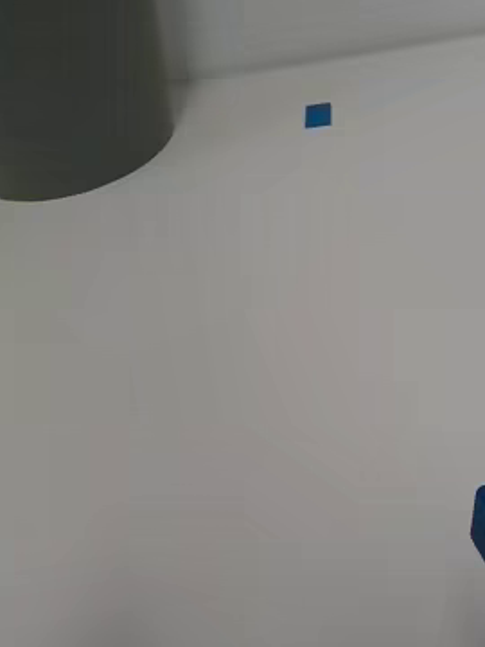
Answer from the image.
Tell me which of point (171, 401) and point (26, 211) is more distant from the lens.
point (26, 211)
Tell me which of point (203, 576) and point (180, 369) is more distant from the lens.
point (180, 369)
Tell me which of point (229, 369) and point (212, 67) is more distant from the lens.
point (212, 67)
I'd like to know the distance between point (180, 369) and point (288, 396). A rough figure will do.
about 6 cm
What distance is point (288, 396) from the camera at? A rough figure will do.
about 31 cm
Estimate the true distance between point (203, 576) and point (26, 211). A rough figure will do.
about 32 cm
